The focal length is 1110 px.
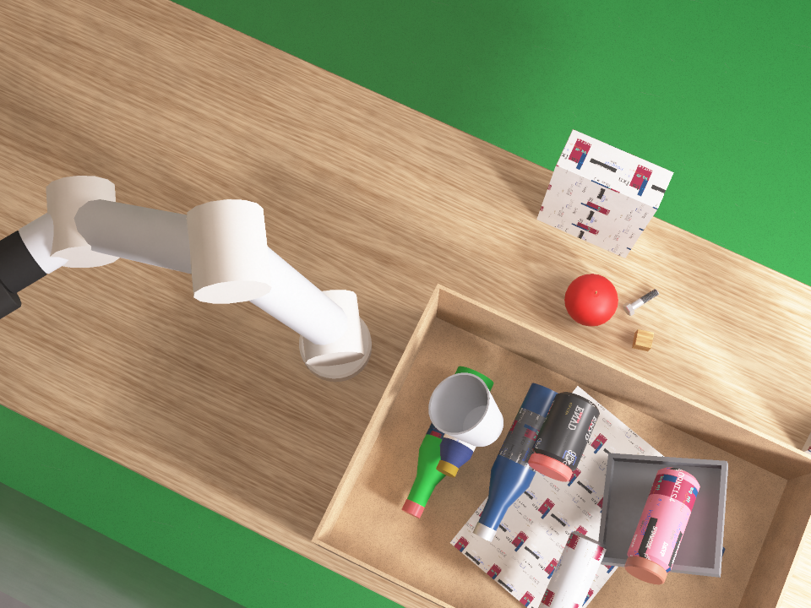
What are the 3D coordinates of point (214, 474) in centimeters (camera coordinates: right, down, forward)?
(-28.9, 25.8, 168.2)

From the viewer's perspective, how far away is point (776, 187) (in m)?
2.796

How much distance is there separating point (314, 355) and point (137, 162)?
498mm

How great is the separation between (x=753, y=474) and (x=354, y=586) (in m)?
1.144

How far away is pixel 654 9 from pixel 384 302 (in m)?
1.564

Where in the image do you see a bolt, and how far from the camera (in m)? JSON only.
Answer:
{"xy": [639, 302], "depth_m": 1.738}

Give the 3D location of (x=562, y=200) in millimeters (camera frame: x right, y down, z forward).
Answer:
(236, -156, 1670)

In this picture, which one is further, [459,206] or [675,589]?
[459,206]

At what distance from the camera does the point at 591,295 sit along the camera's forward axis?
5.504ft

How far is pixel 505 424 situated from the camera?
5.577 ft

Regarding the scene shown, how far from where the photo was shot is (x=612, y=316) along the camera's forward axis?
5.585 ft

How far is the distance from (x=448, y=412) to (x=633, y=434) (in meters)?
0.285

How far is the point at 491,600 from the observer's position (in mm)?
1633

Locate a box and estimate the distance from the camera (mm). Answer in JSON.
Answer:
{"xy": [602, 193], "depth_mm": 1582}

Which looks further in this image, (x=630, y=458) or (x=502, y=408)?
(x=502, y=408)

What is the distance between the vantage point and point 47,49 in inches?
73.36

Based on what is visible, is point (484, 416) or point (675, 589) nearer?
point (484, 416)

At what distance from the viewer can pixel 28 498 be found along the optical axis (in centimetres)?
252.1

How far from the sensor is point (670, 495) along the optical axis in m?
1.503
